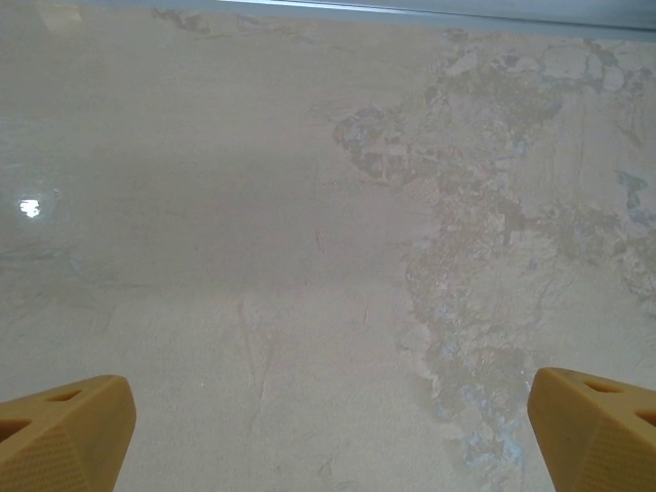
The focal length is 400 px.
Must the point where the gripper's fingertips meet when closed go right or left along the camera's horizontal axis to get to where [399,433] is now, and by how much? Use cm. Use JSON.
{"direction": "right", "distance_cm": 4.7}

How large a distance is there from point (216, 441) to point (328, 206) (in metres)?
0.18

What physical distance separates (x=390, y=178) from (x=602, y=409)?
0.28m

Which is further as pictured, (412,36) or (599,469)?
(412,36)

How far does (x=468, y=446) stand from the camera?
257mm

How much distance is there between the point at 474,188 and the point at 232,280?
0.22 metres

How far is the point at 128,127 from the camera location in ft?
1.03

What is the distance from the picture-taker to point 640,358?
302mm

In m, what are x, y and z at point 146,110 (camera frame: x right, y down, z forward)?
(-0.144, -0.108, 0.322)

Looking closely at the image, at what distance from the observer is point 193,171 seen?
1.003 ft

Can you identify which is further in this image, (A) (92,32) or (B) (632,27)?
(B) (632,27)

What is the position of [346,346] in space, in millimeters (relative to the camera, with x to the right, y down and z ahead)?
(16, 70, 271)

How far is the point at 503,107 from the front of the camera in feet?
1.27

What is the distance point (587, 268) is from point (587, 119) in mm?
170

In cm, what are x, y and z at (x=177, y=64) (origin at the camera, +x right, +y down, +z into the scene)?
(-12.8, -15.7, 34.7)

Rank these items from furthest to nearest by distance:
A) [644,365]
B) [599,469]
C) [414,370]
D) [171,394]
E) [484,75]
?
[484,75]
[644,365]
[414,370]
[171,394]
[599,469]

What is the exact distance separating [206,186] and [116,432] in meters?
0.23

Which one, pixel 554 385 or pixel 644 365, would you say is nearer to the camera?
pixel 554 385

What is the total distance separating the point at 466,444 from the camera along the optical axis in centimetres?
25.7

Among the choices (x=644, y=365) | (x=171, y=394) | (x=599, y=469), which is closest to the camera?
(x=599, y=469)

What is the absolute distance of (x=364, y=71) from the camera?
379mm

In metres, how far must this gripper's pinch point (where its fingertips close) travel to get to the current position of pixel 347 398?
0.18

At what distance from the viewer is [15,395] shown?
0.752 ft

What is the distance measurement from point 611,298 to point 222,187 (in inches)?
12.68

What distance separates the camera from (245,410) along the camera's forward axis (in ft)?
0.80

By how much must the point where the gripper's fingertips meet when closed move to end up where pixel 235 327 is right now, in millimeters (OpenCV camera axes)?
(-59, 21, 170)

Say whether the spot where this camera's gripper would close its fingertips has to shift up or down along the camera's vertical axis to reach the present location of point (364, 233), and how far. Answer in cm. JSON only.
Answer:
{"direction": "up", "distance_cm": 4.2}
